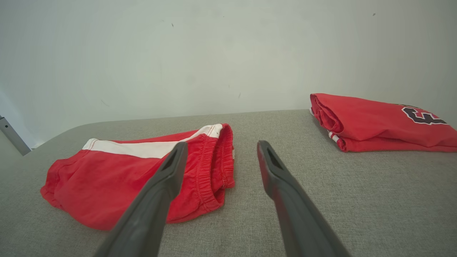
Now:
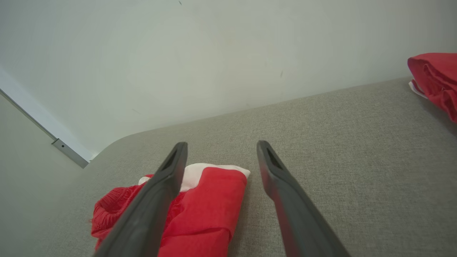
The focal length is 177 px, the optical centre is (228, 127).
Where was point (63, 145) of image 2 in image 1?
[6, 126]
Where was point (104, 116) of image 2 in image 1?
[69, 102]
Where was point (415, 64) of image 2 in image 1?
[312, 97]
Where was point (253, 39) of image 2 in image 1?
[223, 66]
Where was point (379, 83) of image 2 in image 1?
[296, 109]
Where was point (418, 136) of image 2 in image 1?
[304, 133]
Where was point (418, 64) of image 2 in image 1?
[313, 97]
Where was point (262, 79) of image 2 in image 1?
[225, 96]
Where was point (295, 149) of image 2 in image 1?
[237, 134]
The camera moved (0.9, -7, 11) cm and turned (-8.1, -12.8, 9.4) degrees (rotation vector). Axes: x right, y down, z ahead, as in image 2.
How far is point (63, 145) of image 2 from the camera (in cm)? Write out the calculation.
Same point in image 1: (6, 126)
Lens distortion: too large to triangulate
Estimated depth ≈ 95.7 cm
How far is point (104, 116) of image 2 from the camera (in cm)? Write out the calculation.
Same point in image 1: (69, 102)
Lens distortion: too large to triangulate
Estimated depth ≈ 73.2 cm
